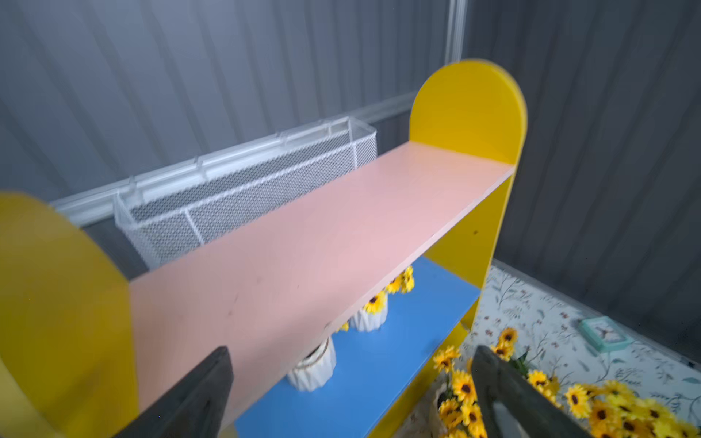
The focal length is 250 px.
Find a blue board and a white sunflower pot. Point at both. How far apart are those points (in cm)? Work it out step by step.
Blue board: at (380, 358), depth ≈ 43.9 cm
White sunflower pot: at (312, 371), depth ≈ 37.9 cm
Offset in the image plane ≈ 11.3 cm
Depth offset = 43.9 − 37.9 = 6.0 cm
Total distance = √(offset in the image plane² + depth offset²) = √(11.3² + 6.0²) = 12.8 cm
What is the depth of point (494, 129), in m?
0.37
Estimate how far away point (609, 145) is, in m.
0.51
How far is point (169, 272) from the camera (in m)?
0.27
